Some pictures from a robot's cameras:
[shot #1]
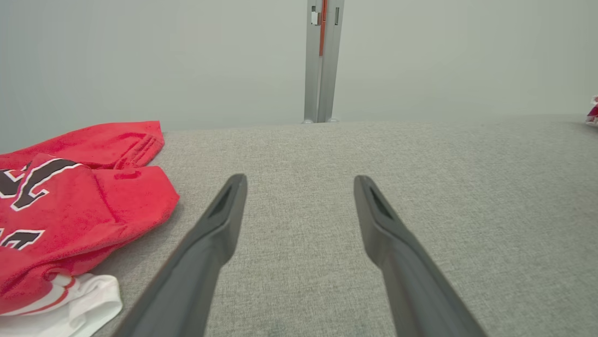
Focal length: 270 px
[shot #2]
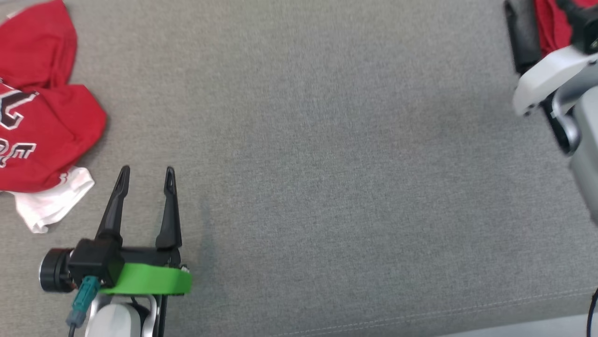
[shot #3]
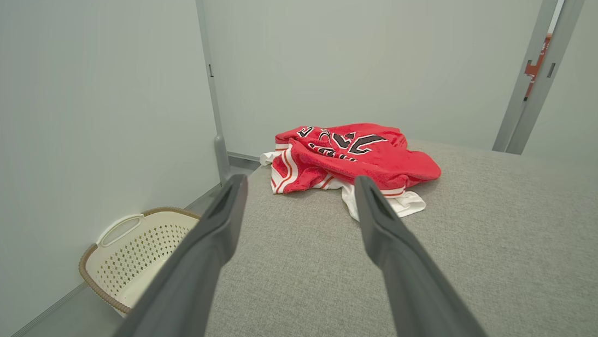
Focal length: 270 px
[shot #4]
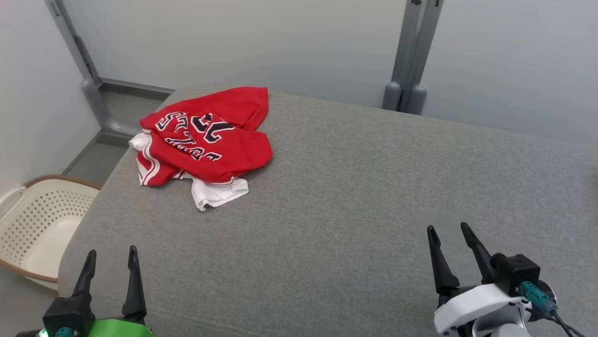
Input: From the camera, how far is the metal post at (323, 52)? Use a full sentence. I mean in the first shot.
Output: Looking through the camera, the metal post at (323, 52) is about 62.2 centimeters away.
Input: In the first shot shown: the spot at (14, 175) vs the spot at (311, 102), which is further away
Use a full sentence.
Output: Of the spot at (14, 175) and the spot at (311, 102), the one with the larger depth is the spot at (311, 102).
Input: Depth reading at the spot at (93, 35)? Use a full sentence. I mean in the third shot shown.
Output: The photo places the spot at (93, 35) at a depth of 46.7 centimeters.
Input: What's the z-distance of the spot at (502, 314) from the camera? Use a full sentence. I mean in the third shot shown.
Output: The distance between the lens and the spot at (502, 314) is 22.3 centimeters.
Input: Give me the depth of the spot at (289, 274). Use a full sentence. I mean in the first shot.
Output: Along the camera's viewing axis, the spot at (289, 274) is 17.7 centimeters out.
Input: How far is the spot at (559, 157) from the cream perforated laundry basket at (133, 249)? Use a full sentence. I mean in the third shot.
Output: From the spot at (559, 157) to the cream perforated laundry basket at (133, 249) it is 113.9 centimeters.
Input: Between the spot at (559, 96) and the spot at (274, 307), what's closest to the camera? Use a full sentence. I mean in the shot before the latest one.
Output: Of the two, the spot at (559, 96) and the spot at (274, 307), the one nearest the camera is the spot at (274, 307).
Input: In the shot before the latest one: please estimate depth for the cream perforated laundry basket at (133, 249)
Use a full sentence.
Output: From where the picture was taken, the cream perforated laundry basket at (133, 249) is about 64.1 centimeters away.
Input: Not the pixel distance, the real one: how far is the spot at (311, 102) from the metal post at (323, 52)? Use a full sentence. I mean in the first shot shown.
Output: The segment joining the spot at (311, 102) and the metal post at (323, 52) has a length of 12.0 centimeters.
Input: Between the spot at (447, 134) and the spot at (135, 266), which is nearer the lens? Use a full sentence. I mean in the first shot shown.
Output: Measured from the camera, the closer of the spot at (135, 266) and the spot at (447, 134) is the spot at (135, 266).
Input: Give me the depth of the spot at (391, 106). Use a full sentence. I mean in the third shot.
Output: The photo places the spot at (391, 106) at a depth of 81.1 centimeters.
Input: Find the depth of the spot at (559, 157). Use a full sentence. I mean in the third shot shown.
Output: The z-distance from the camera to the spot at (559, 157) is 70.9 centimeters.
